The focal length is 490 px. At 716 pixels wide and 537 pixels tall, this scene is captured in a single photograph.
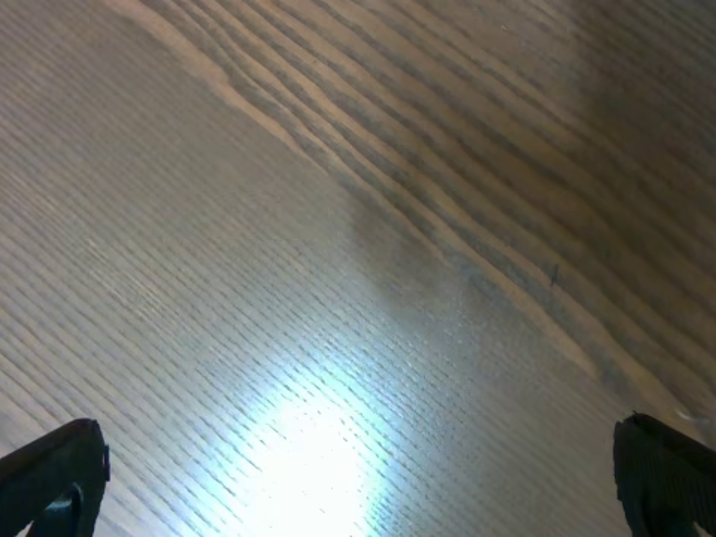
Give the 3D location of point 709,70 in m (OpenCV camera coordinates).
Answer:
(0.140, -0.079, 0.185)

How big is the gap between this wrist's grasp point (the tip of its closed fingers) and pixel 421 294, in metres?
0.115

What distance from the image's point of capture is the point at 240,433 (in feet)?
0.718

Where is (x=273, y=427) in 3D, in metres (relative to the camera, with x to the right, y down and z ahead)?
(-0.037, 0.071, 0.216)

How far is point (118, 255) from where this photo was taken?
226 millimetres

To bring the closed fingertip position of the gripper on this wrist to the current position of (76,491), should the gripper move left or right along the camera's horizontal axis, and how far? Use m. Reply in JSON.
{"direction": "left", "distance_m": 0.049}

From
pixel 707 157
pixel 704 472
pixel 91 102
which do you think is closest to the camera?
pixel 704 472

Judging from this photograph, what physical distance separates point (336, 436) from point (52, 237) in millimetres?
160

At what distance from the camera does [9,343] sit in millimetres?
235

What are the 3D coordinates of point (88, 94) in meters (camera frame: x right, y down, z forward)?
(-0.123, -0.080, 0.226)

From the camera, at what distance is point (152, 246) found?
223 mm

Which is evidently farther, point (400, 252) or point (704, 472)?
point (400, 252)

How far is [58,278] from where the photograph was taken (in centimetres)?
23.1

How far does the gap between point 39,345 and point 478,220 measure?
0.211 m

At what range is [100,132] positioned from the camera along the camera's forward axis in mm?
226

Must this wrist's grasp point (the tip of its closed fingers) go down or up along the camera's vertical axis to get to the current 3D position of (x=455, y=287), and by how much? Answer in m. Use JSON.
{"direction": "up", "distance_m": 0.026}

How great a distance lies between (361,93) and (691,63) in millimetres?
134

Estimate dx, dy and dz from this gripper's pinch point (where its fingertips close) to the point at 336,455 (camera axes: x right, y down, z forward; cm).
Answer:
(-1.3, 4.8, 11.7)

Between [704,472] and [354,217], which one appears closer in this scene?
[704,472]

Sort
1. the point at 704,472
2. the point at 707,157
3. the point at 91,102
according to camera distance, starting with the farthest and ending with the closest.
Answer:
the point at 91,102
the point at 707,157
the point at 704,472

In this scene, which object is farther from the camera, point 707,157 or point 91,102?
point 91,102

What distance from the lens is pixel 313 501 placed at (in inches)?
8.44

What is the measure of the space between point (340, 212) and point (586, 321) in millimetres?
112

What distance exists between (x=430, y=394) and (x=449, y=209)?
0.079m

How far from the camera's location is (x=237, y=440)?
0.718ft

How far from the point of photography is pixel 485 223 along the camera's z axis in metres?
0.200

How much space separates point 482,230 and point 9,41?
23.5 centimetres
